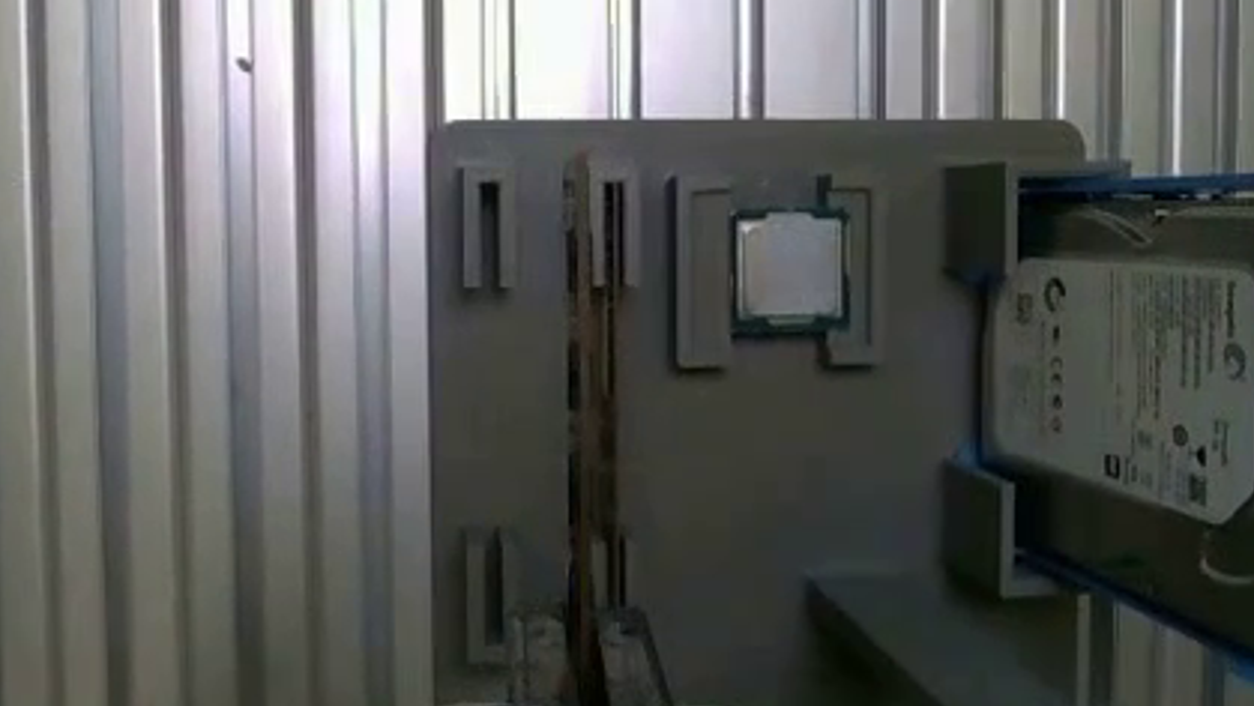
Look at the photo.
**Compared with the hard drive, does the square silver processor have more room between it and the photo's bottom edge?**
yes

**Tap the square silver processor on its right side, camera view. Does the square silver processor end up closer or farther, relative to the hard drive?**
farther

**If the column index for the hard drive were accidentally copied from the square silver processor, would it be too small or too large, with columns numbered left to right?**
too small

